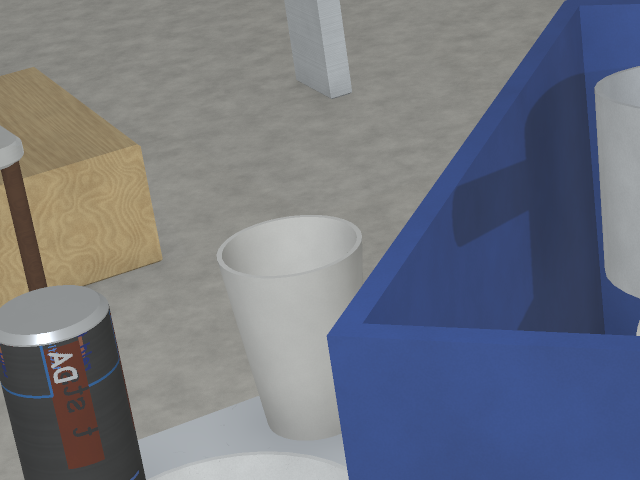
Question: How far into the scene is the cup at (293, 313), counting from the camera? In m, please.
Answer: 0.94

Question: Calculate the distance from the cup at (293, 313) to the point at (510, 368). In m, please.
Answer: 0.35

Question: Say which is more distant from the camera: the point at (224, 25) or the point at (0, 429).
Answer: point at (224, 25)

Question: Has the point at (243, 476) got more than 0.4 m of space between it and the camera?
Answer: yes

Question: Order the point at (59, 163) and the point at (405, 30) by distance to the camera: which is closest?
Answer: point at (59, 163)

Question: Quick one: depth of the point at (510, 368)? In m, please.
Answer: 0.60

